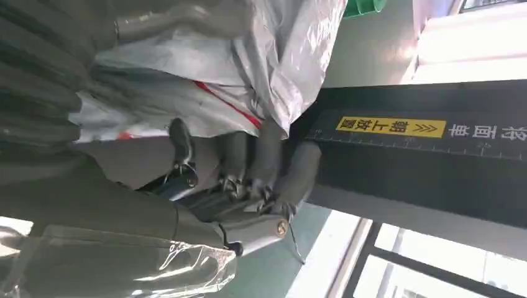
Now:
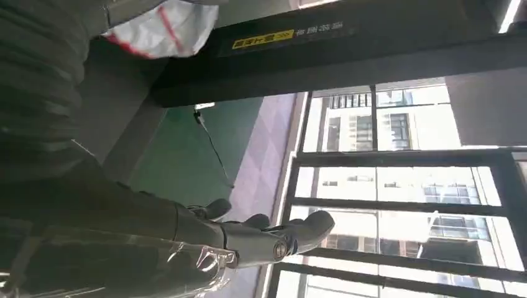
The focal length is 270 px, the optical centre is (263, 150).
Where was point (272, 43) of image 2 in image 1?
[403, 139]
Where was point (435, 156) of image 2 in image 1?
out of view
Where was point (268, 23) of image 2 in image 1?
[400, 99]
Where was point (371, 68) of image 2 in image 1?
out of view
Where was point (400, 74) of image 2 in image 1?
out of view
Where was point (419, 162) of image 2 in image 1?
out of view
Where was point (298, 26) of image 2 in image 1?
[456, 117]
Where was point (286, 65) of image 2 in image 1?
[427, 195]
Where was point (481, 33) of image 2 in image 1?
out of view
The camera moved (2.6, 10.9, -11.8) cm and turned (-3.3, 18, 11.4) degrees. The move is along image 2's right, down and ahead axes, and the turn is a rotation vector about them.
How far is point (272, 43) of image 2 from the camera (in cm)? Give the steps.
Same point in image 1: (403, 139)
Lens distortion: small
Corrected for the turn = (403, 139) rotated by (3.3, -18, -11.4) degrees = (303, 108)
Disparity in y = 108 − 43 = 65 px
Pixels from centre = 108 − 150 = -42 px
Depth = (focal length × move down − pixels from centre × move ahead) ÷ disparity = (270 × 10.9 − (-42) × (-11.8)) ÷ 65 = (2943 − 495.6) ÷ 65 = 2447.4 ÷ 65 = 37.7 cm
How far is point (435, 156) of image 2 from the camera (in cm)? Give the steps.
Same point in image 1: out of view, so can't triangulate
Estimated depth ≈ 283.9 cm
